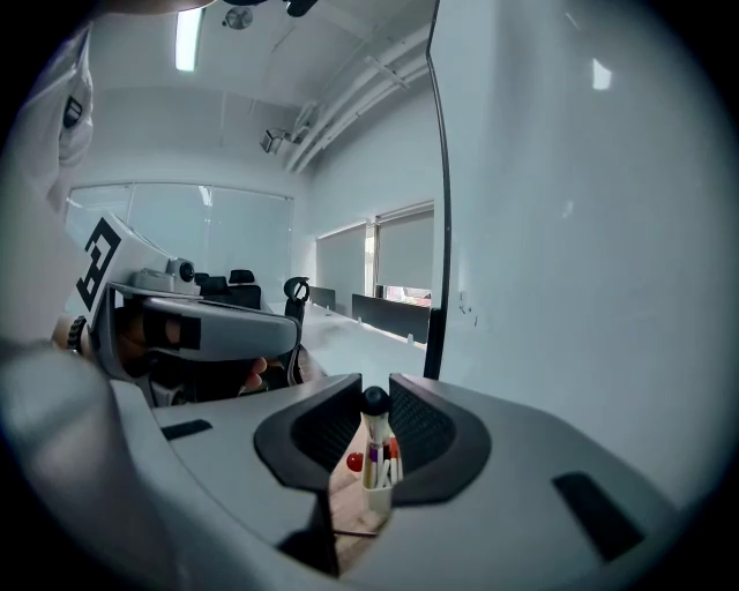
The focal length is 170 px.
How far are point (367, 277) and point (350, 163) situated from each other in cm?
134.0

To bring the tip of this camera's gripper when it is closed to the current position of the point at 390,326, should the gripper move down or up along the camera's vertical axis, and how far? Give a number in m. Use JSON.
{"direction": "down", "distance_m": 0.195}

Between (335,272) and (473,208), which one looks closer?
(473,208)

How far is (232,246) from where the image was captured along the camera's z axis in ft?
6.163

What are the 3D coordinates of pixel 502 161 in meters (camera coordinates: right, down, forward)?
(0.101, -0.103, 0.098)

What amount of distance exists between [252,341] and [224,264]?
2569 millimetres

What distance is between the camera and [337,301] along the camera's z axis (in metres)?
2.196

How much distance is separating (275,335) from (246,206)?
271.9 cm

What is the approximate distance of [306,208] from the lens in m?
2.440

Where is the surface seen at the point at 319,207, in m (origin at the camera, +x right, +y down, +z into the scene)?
(-0.765, -1.198, 2.263)

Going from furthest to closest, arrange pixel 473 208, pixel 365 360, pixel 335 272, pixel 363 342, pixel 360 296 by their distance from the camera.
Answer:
pixel 335 272, pixel 360 296, pixel 363 342, pixel 365 360, pixel 473 208

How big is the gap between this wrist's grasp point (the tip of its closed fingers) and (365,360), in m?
0.809

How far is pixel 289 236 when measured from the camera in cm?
235.0

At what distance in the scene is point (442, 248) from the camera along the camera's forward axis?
3.271ft

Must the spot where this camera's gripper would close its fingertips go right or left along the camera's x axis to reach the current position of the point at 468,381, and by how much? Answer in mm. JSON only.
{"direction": "right", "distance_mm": 106}

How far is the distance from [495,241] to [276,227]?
2.706 meters

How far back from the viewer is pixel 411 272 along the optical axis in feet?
4.509

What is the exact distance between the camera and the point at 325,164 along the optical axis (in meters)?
2.121

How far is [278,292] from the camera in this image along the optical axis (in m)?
2.360

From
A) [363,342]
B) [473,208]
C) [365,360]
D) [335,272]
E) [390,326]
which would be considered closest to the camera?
[473,208]

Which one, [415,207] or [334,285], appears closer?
[415,207]

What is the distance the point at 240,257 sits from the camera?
1.963m

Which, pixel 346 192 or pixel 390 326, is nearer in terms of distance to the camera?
pixel 390 326

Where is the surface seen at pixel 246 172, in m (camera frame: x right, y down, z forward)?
(-1.751, -1.649, 1.810)

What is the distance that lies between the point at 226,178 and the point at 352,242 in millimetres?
1986

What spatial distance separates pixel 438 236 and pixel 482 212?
95.7 centimetres

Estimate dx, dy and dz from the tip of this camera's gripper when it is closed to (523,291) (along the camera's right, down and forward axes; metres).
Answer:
(0.105, -0.053, -0.013)
